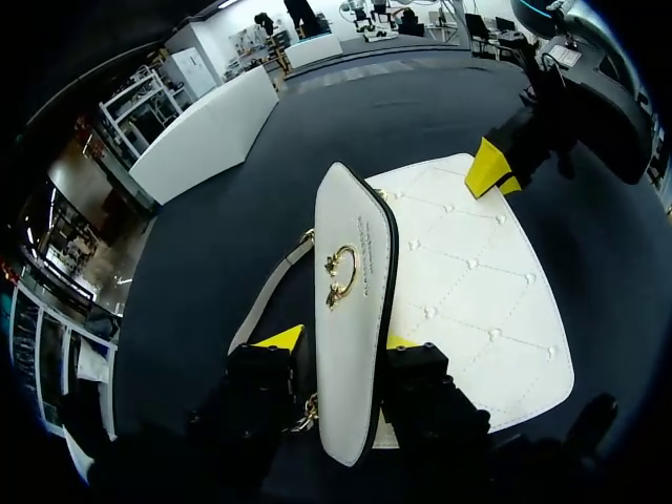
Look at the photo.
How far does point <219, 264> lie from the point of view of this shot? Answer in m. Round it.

0.26

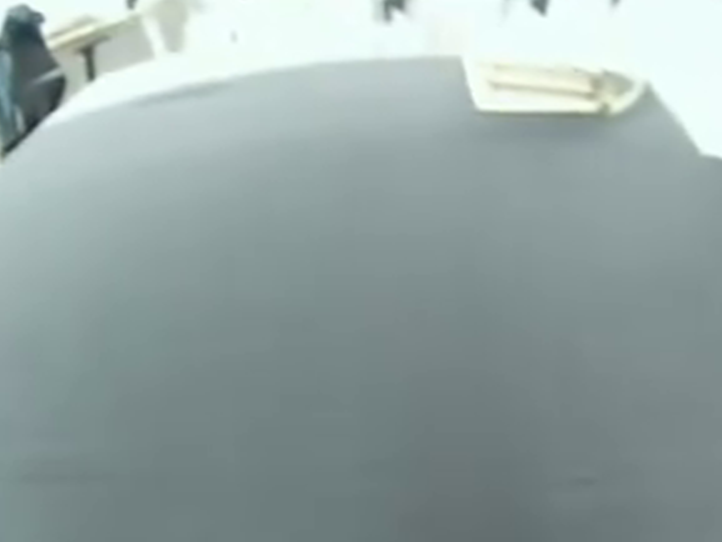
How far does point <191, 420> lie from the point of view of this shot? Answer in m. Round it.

0.27

